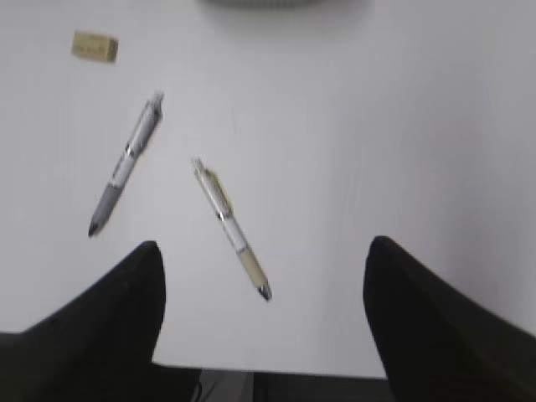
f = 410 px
### Looking at this frame, should the TCP go left to align with the cream-and-olive pen at (207, 179)?
Yes.

### Along the approach vector, what's the offset from the TCP to the cream-and-olive pen at (207, 179)? Round it.
Approx. 9 inches.

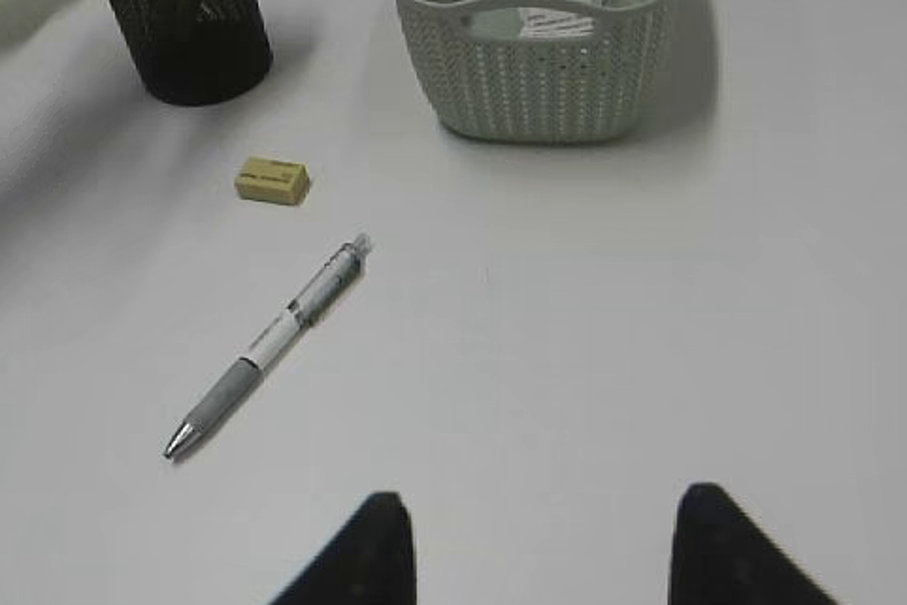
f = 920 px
### Looking at this frame, should the TCP go left to align with the basket at (502, 83)?
Yes.

### Along the approach vector, what's the offset from the TCP to the basket at (502, 83)? Round it.
Approx. 16 inches.

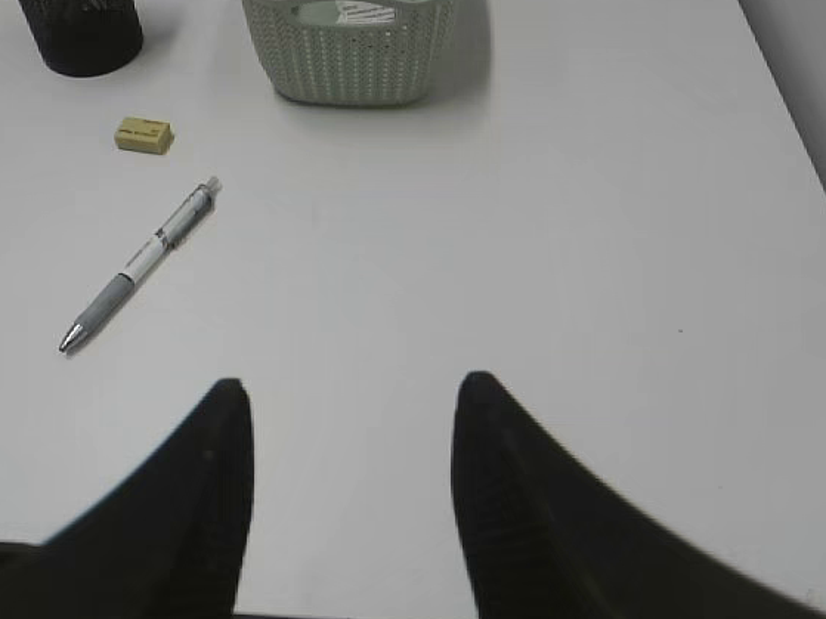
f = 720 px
### Looking at this frame, should the TCP go left to align with the eraser at (138, 135)?
Yes.

### Along the approach vector, what's the offset from the TCP to the eraser at (138, 135)? Round it.
Approx. 16 inches.

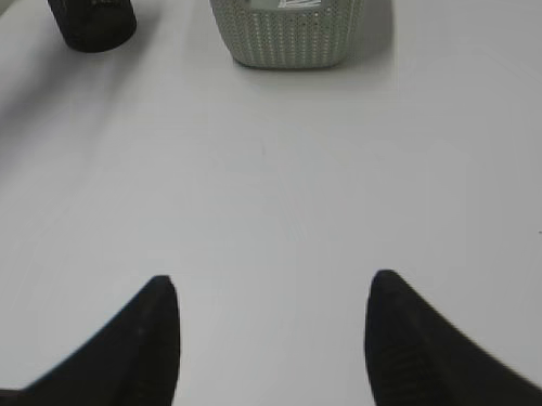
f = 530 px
### Along the approach vector, what's the offset from the TCP to the basket at (267, 34)? Round it.
Approx. 16 inches.

